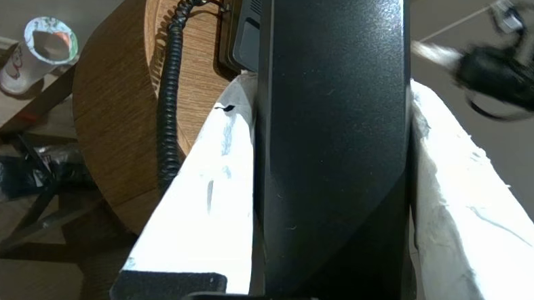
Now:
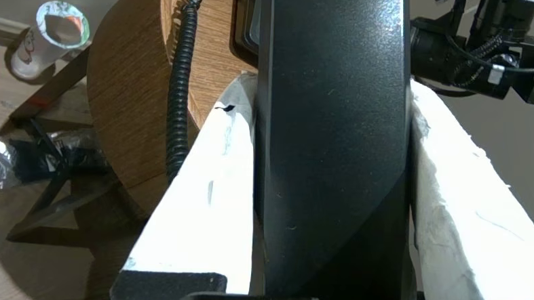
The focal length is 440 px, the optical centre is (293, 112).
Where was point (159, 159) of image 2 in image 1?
[145, 177]
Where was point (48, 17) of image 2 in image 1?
[36, 33]
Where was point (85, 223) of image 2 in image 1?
[72, 238]
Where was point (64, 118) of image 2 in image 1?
[53, 132]
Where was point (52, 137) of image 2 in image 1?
[40, 152]
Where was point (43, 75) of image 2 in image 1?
[31, 90]
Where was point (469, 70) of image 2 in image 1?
moved
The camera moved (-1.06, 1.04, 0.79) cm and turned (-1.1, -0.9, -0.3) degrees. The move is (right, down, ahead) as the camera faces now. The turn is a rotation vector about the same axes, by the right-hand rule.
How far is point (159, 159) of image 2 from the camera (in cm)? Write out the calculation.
In image 1: (145, 177)
Lens distortion: small
Without the rotation = (145, 177) rotated by (1.1, 0.9, 0.3) degrees = (153, 167)
Parallax in y = 167 - 159 = 8 px, too small to triangulate
Depth ≈ 44.3 cm
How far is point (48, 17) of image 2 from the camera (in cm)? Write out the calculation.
In image 1: (36, 33)
Lens distortion: small
Without the rotation = (36, 33) rotated by (1.1, 0.9, 0.3) degrees = (45, 24)
Parallax in y = 24 - 17 = 7 px, too small to triangulate
Depth ≈ 81.8 cm
